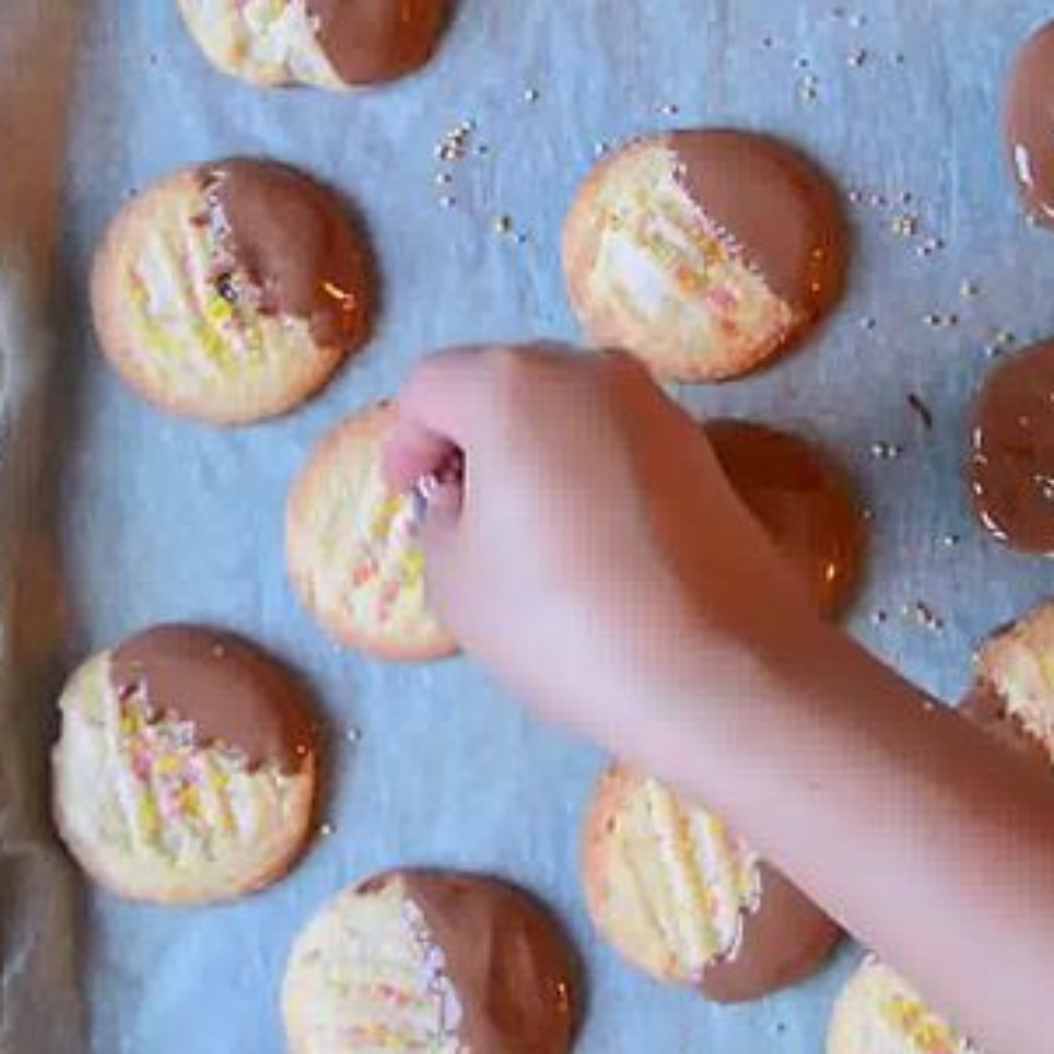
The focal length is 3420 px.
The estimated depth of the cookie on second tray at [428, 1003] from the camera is 75 centimetres.
